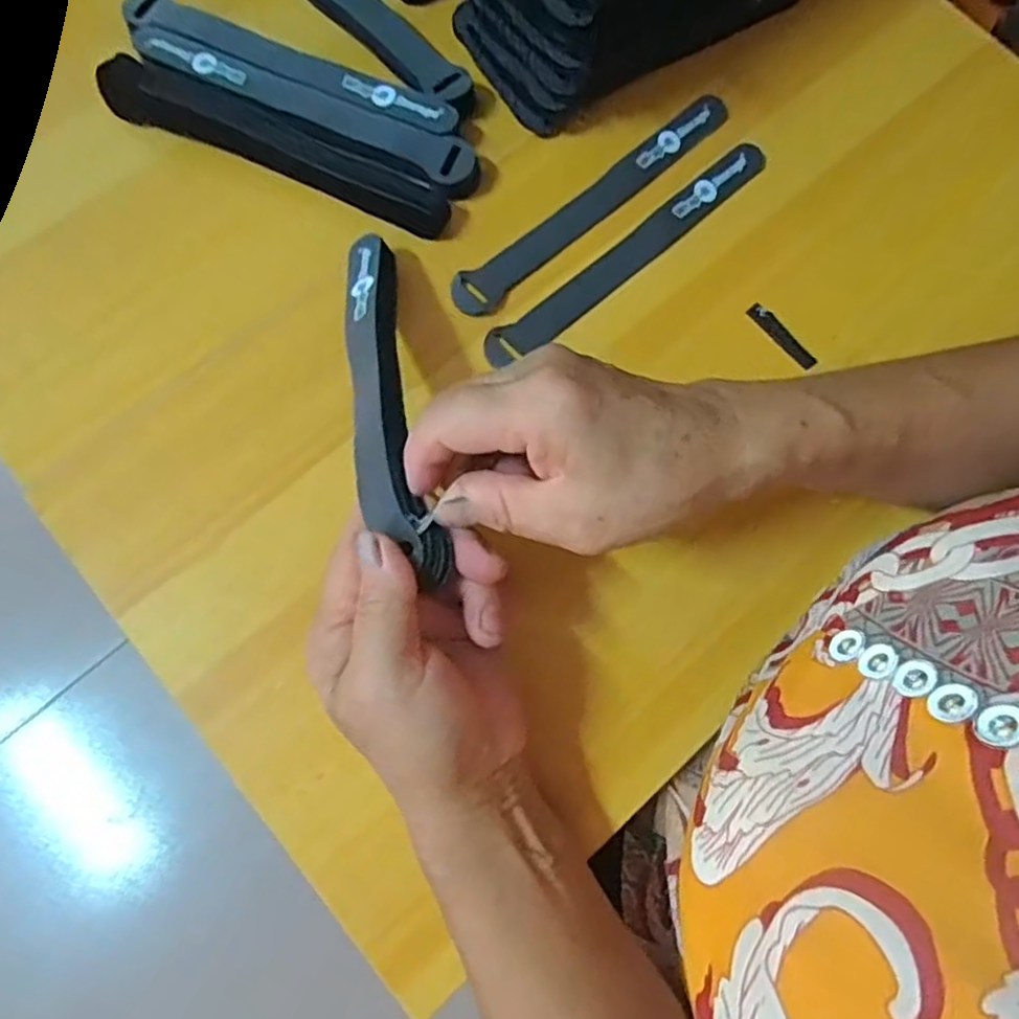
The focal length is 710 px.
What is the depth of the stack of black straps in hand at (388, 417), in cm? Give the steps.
Edge pixels: (355, 241), (425, 591)
Real size: about 15.5 cm
Size in the image = sqrt((425 - 355)^2 + (591 - 241)^2) = 357 px
Distance from the camera = focal length * real size / size in the image = 710 * 15.5 / 357 = 30.8 cm
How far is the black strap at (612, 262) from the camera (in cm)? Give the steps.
Edge pixels: (487, 361), (764, 154)
Real size: about 18.4 cm
Size in the image = sqrt((764 - 487)^2 + (361 - 154)^2) = 346 px
Distance from the camera = focal length * real size / size in the image = 710 * 18.4 / 346 = 37.8 cm
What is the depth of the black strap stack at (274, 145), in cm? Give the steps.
Edge pixels: (96, 74), (452, 214)
Real size: about 20.2 cm
Size in the image = sqrt((452 - 96)^2 + (214 - 74)^2) = 383 px
Distance from the camera = focal length * real size / size in the image = 710 * 20.2 / 383 = 37.4 cm
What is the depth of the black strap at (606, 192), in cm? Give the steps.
Edge pixels: (455, 306), (726, 112)
Real size: about 18.0 cm
Size in the image = sqrt((726 - 455)^2 + (306 - 112)^2) = 333 px
Distance from the camera = focal length * real size / size in the image = 710 * 18.0 / 333 = 38.4 cm
